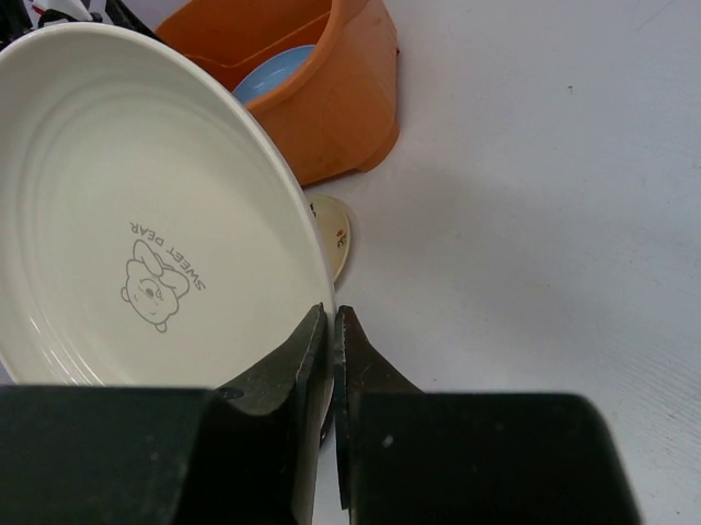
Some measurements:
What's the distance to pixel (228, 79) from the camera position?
688 mm
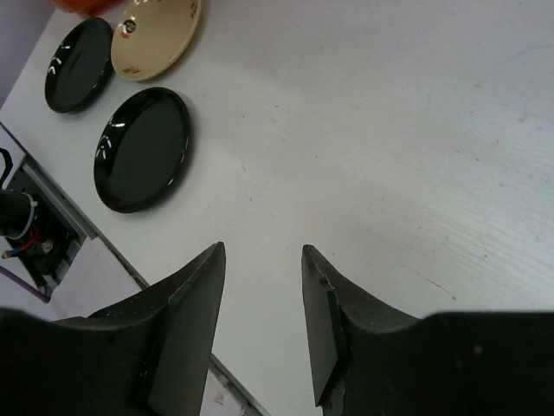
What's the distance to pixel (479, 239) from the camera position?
224 mm
